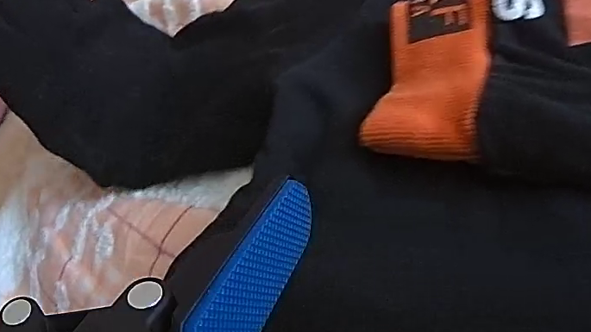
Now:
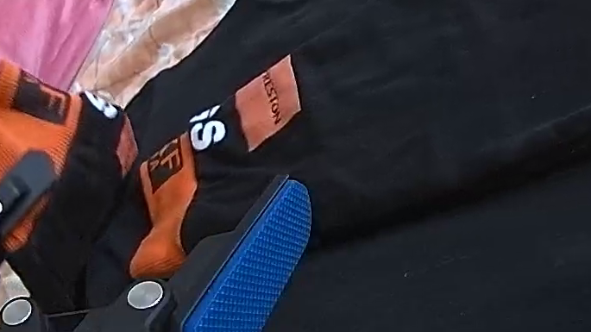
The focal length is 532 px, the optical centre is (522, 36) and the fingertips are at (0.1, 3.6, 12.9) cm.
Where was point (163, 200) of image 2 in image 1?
[427, 59]
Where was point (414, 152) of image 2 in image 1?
out of view
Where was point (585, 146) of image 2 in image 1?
out of view
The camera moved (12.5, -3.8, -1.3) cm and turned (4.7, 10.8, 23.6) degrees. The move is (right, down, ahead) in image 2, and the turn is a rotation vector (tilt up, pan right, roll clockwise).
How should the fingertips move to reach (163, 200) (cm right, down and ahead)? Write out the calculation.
Same point in image 1: (427, 59)
Lens distortion: too large to triangulate
Estimated depth ≈ 23.3 cm
Right of the camera ≈ -19.7 cm
Down from the camera ≈ 9.0 cm
Offset = (right, down, depth) − fingertips = (-19.7, 9.0, 23.3) − (0.1, 3.6, 12.9) = (-19.8, 5.4, 10.4) cm
Between the fingers? no
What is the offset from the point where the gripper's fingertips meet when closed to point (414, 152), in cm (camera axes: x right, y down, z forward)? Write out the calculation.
Same point in image 1: out of view, so can't triangulate
Estimated depth ≈ 19.7 cm
Right of the camera = (x − centre x) × depth ÷ focal length = (414 − 522) × 19.7 ÷ 532 = -4.0 cm
Down from the camera = (y − centre y) × depth ÷ focal length = (152 − 36) × 19.7 ÷ 532 = 4.3 cm
Offset = (right, down, depth) − fingertips = (-4.0, 4.3, 19.7) − (0.1, 3.6, 12.9) = (-4.1, 0.7, 6.8) cm
Between the fingers? no
